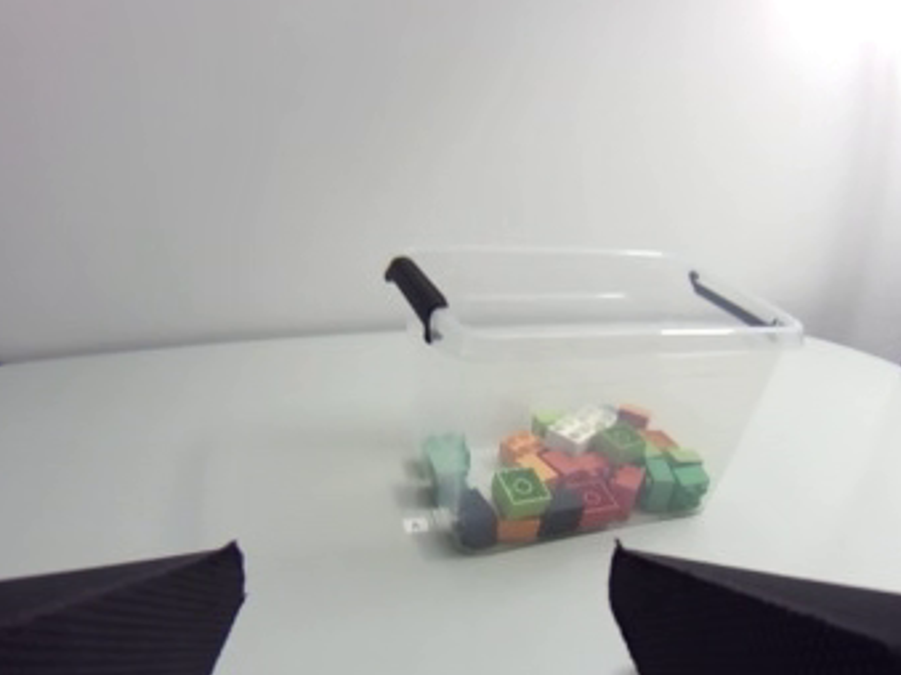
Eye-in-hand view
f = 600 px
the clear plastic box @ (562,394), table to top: 18.0 cm
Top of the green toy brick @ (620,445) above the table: 9.6 cm
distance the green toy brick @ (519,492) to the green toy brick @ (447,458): 5.4 cm
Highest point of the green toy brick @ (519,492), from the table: 6.7 cm
